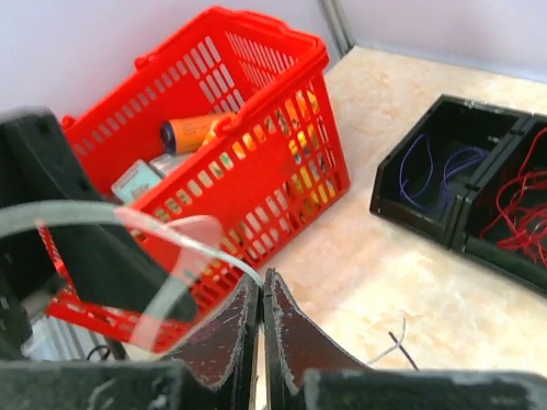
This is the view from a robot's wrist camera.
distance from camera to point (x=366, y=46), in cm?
Looks like 88 cm.
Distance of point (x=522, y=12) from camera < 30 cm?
no
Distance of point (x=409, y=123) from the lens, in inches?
I'd say 27 in.
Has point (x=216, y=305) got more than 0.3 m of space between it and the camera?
yes
